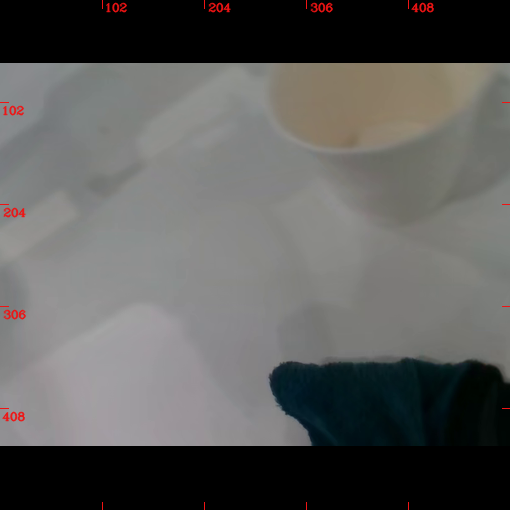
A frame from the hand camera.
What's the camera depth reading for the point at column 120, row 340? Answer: 27.6 centimeters
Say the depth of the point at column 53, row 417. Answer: 27.1 centimeters
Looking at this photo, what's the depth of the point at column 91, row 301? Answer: 29.2 centimeters
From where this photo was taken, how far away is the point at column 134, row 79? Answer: 35.2 centimeters
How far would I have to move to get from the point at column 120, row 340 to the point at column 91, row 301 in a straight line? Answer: 3.3 centimeters
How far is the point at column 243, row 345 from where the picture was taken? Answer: 25.1 centimeters
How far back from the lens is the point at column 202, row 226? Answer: 28.7 centimeters
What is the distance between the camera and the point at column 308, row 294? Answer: 25.0 centimeters
